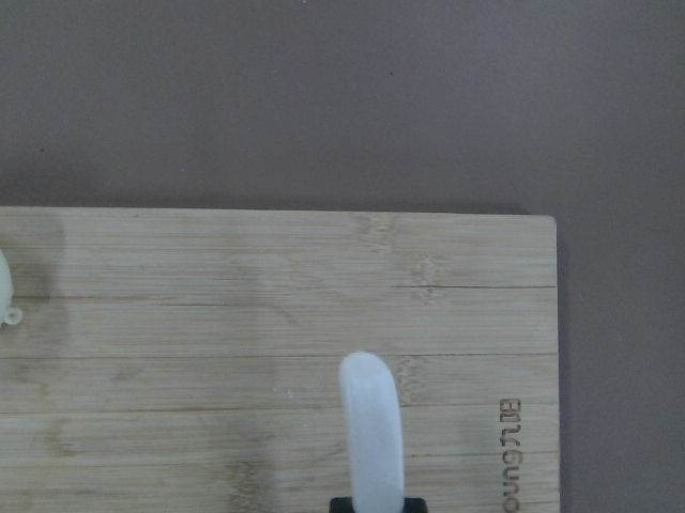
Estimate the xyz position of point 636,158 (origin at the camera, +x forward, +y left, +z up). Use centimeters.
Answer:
(25.5, -15.0, 5.2)

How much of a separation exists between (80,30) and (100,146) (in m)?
0.06

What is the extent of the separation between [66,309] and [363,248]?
127mm

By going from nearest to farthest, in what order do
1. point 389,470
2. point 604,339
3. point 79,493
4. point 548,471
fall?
point 389,470 → point 79,493 → point 548,471 → point 604,339

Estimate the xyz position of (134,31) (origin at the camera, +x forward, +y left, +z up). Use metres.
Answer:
(0.230, 0.097, 0.106)

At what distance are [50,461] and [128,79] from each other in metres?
0.17

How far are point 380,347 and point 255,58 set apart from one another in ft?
0.48

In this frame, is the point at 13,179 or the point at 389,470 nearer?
the point at 389,470

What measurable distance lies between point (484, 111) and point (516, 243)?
2.70 inches

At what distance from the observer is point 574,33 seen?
0.25 metres

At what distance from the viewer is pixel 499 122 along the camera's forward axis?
247 mm

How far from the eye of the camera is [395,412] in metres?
0.15

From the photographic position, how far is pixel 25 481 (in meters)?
0.20

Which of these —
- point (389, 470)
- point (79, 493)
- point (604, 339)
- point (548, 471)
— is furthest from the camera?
point (604, 339)

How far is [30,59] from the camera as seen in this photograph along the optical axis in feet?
0.74

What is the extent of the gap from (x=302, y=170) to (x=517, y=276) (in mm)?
111

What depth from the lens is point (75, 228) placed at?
20.9 centimetres

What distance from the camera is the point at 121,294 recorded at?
209 mm

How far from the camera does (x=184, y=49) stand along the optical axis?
0.23 meters

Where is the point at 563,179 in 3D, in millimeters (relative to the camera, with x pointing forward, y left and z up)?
(250, -111, 40)

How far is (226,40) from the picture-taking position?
0.769ft

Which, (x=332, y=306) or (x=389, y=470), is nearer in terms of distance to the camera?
(x=389, y=470)
